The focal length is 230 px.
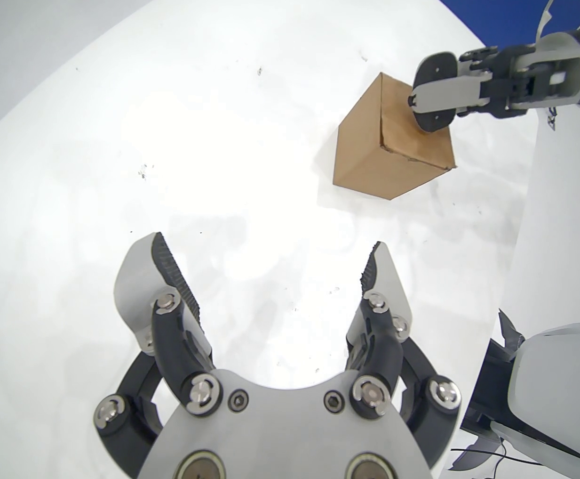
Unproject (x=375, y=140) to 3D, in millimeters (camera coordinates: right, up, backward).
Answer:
(73, 85, -194)

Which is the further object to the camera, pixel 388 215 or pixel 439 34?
pixel 439 34

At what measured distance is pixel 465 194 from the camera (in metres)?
0.33

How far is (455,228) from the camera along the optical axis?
1.012 feet

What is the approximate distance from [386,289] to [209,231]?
16.8cm

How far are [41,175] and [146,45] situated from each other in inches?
6.72

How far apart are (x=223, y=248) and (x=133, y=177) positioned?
0.10 meters

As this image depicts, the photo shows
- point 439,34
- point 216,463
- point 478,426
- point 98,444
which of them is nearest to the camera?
point 216,463

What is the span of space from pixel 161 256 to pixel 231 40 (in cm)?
29.5

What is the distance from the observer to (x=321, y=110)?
0.28m

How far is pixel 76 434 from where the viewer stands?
0.495 feet

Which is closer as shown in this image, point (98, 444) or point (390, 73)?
point (98, 444)

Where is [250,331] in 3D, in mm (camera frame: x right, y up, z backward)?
(-36, -85, -207)

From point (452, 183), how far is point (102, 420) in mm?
415

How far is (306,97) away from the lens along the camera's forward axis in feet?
0.90

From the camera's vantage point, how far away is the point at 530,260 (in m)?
1.57

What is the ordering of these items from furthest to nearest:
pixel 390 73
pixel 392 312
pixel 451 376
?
1. pixel 390 73
2. pixel 451 376
3. pixel 392 312

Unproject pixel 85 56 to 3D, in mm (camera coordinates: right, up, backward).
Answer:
(-206, 185, -204)

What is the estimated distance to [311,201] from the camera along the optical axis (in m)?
0.25

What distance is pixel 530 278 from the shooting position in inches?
60.17

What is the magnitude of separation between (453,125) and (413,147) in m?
0.23

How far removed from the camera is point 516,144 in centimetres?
40.1
